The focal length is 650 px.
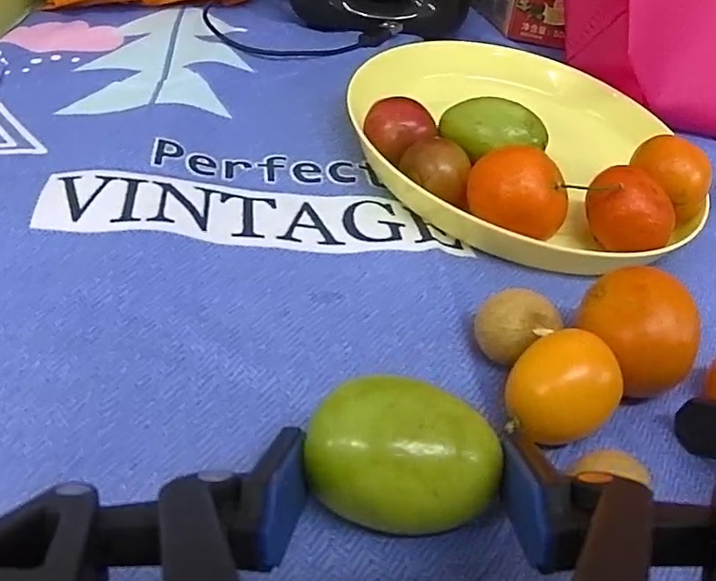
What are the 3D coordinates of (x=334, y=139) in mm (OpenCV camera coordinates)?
(-11, -72, 304)

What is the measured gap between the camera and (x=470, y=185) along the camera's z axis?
0.808 feet

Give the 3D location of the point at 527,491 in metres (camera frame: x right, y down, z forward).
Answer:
(0.032, 0.039, 0.118)

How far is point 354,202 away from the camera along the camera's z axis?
26.8 cm

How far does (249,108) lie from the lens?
12.41 inches

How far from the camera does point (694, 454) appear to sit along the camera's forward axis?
18.4cm

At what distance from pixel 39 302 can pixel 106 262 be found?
2.9 cm

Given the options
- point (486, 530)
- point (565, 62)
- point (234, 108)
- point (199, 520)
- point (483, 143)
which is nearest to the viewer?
point (199, 520)

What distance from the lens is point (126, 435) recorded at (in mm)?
166

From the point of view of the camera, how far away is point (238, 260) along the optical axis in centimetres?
22.9

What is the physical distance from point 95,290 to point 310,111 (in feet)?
0.528

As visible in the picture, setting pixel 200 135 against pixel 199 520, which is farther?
pixel 200 135

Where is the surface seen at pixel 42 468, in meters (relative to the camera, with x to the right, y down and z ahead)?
(-0.084, 0.047, 0.153)

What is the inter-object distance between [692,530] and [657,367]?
0.111 m

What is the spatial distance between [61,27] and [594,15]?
337 millimetres

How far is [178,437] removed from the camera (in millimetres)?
170

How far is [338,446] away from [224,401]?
0.183 ft

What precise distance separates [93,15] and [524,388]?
372 mm

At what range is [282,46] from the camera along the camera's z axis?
0.371 metres

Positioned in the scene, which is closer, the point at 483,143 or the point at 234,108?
the point at 483,143

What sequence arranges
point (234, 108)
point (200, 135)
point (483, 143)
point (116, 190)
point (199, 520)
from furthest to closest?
point (234, 108), point (200, 135), point (483, 143), point (116, 190), point (199, 520)

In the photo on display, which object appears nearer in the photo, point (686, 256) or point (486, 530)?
point (486, 530)

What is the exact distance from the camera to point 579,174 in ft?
1.015
